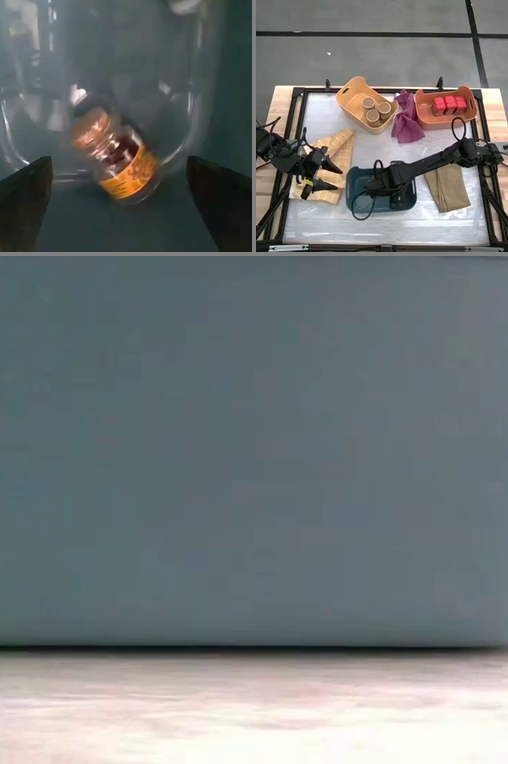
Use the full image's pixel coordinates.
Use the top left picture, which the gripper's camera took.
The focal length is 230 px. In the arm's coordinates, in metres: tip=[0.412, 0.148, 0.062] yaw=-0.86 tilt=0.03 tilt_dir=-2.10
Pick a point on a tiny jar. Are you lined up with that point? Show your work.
Tiny jar: at (113, 160)
Where the gripper would land: (114, 127)
Error right in the image ≈ 0.000 m
Error up in the image ≈ -0.022 m
Image right, in the arm's axes = (cos(yaw), sin(yaw)) = (cos(-0.86), sin(-0.86)) = (0.652, -0.758)
Image up, in the arm's axes = (-sin(yaw), cos(yaw)) = (0.758, 0.652)
Move = error right × image right + error up × image up = 0.000 × (0.652, -0.758) + (-0.022) × (0.758, 0.652) = (-0.017, -0.014) m
Goal = tip + move = (0.412, 0.148) + (-0.017, -0.014) = (0.395, 0.134) m
Length of the move = √((-0.017)² + (-0.014)²) = 0.022 m
Lined up (within 0.02 m)? 0.022 ≥ 0.02, so no
